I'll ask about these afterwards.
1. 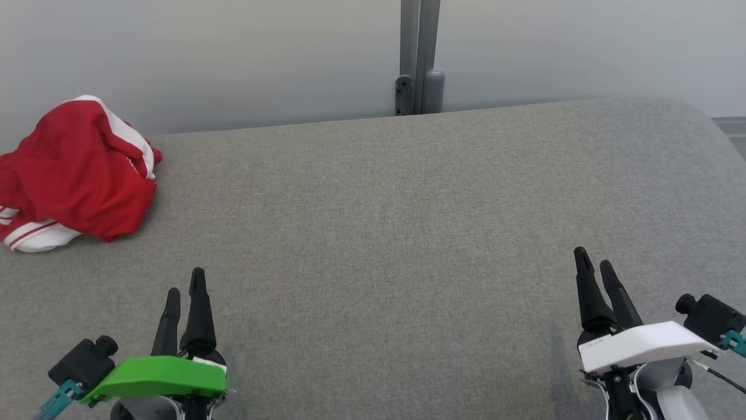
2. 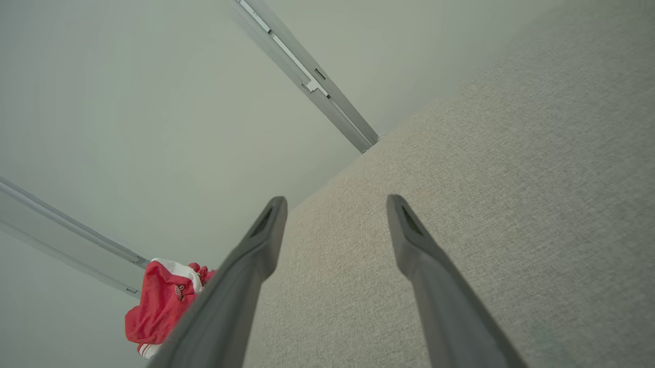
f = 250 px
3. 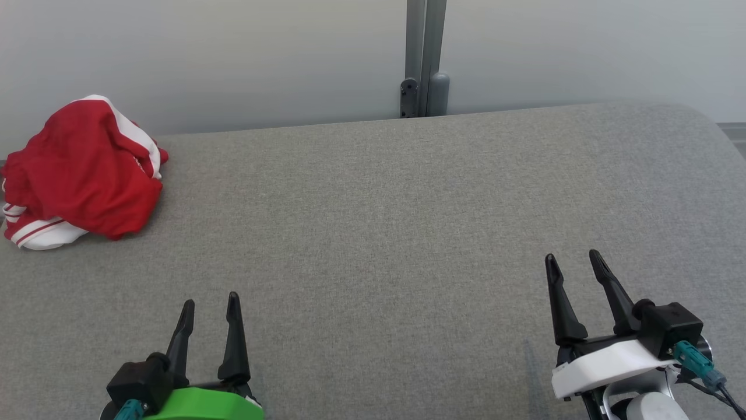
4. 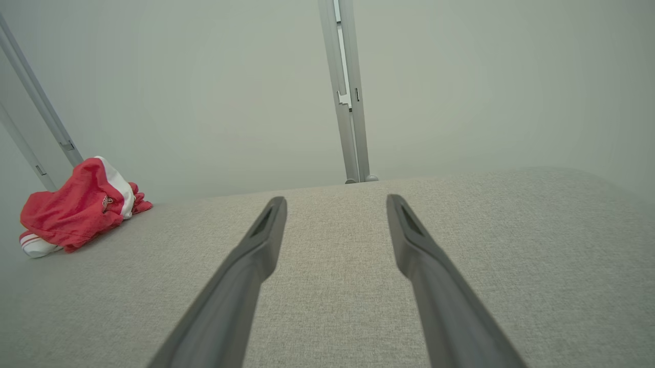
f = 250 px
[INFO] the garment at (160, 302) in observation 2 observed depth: 509 mm.
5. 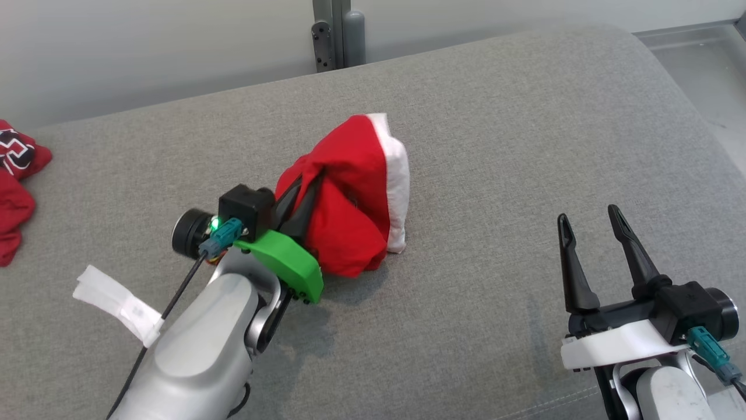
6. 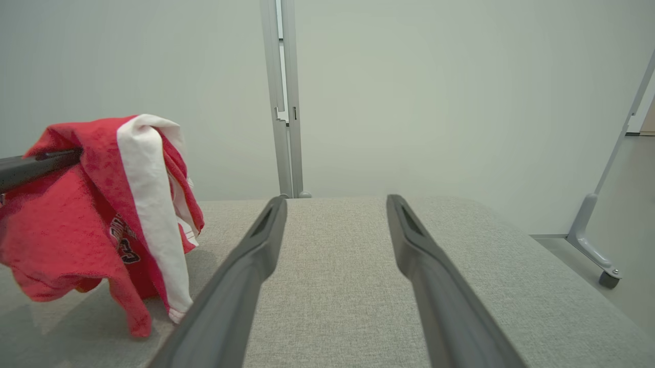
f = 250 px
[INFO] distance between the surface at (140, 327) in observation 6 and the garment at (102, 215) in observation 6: 106 mm.
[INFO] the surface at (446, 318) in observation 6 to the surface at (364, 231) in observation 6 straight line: 326 mm.
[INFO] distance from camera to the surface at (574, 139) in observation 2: 193 mm.
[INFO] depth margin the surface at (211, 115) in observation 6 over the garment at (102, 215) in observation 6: 489 mm.
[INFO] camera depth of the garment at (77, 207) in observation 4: 432 mm.
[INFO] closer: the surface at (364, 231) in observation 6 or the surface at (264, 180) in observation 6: The surface at (364, 231) in observation 6.
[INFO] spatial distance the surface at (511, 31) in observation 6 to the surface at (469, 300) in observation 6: 825 mm.
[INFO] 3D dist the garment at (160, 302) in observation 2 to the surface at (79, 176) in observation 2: 654 mm.
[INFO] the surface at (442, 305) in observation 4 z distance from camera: 63 mm.
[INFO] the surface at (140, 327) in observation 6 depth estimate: 219 mm.
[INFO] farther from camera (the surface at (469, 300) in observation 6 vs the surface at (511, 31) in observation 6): The surface at (511, 31) in observation 6.
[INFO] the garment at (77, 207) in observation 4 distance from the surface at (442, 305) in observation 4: 601 mm.
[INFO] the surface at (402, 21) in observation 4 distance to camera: 593 mm.
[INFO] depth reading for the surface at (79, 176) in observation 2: 829 mm.
